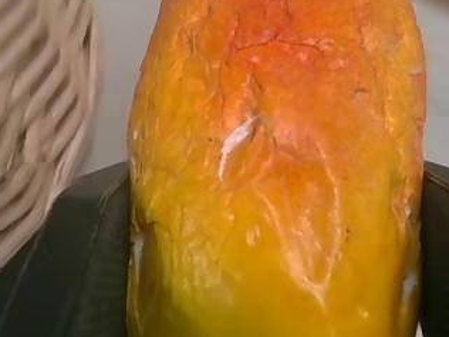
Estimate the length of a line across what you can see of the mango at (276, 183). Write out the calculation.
Physical size ≈ 4.0 cm
Endpoints: (131, 178), (420, 189)
Apparent size = sqrt((420 - 131)^2 + (189 - 178)^2) = 289 px
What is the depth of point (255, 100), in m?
0.075
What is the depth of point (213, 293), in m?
0.066
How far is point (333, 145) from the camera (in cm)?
7.2
